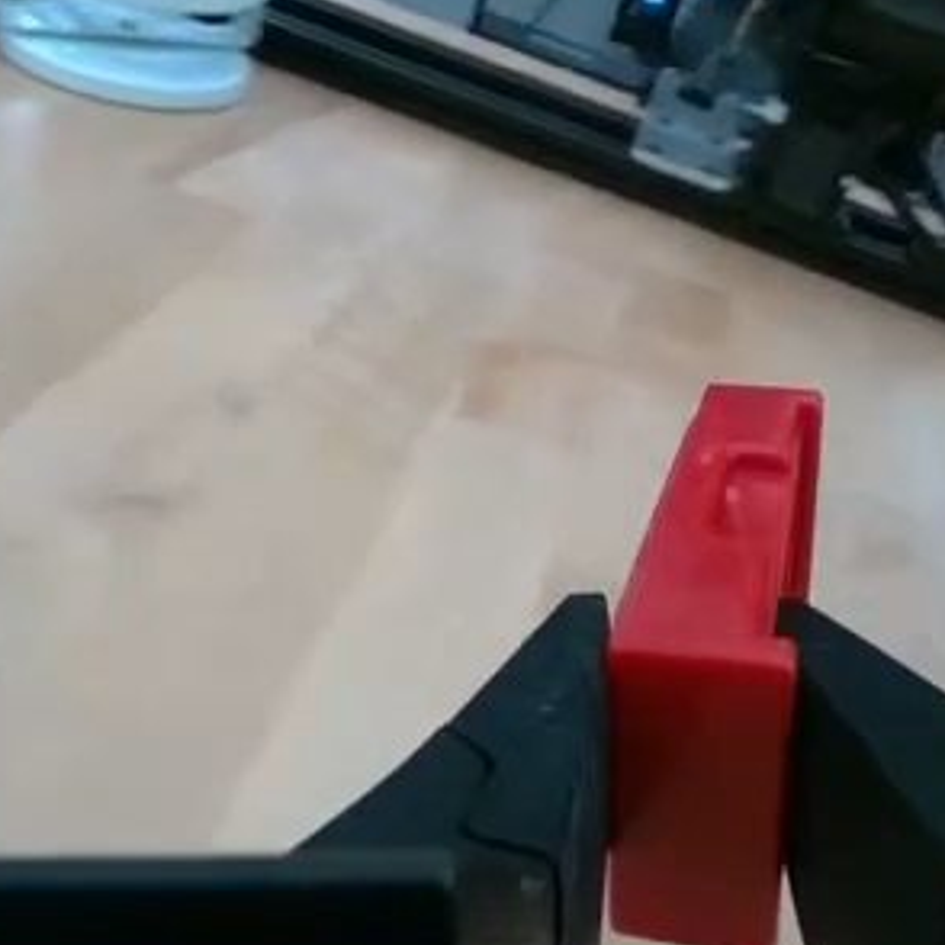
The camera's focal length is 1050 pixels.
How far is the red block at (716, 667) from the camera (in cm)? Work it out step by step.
True span ~ 1.6 cm
Opposite edges: (607, 659), (802, 675)
Span in the image = sqrt((802 - 607)**2 + (675 - 659)**2) = 196 px
Distance = focal length * true span / span in the image = 1050 * 1.6 / 196 = 8.6 cm
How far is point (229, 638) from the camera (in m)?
0.228
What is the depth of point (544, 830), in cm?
6.1
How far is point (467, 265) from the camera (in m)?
0.404
